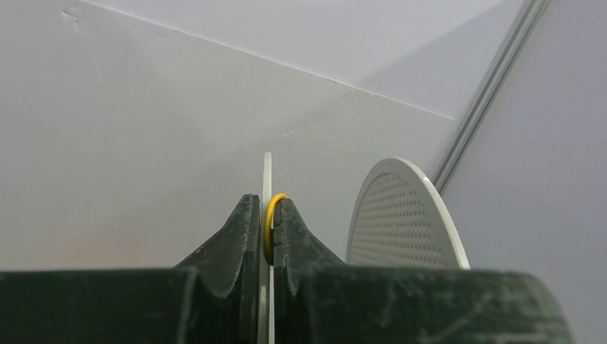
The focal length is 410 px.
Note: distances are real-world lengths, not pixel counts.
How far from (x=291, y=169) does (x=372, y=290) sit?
2.558ft

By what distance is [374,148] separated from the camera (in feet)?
2.931

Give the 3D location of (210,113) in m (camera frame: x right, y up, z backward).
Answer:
(-0.158, 0.099, -0.676)

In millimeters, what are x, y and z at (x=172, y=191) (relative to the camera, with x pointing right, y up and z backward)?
(-234, -35, -708)

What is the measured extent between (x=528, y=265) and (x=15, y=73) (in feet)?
3.142

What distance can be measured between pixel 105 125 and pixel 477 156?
0.797m

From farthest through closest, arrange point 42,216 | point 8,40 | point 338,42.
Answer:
point 338,42 → point 42,216 → point 8,40

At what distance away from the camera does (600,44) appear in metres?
0.794

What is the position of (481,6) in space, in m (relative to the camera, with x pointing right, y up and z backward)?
(0.362, 0.340, -0.847)

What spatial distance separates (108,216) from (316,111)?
16.39 inches

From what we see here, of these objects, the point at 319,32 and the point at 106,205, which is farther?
the point at 319,32

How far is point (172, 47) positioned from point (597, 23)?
0.790 meters

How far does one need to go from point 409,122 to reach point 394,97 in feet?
0.278

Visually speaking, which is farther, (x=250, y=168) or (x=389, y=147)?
(x=389, y=147)

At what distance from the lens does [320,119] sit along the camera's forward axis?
2.593ft

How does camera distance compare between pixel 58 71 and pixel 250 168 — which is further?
pixel 250 168

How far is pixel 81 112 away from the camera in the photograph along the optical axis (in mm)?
574

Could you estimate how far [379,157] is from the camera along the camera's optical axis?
0.912 m

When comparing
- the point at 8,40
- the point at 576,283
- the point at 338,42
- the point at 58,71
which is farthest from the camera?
the point at 576,283

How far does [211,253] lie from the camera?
0.090 metres

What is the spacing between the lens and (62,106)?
557 mm

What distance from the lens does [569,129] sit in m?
0.820

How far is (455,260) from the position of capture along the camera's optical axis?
13.9 cm
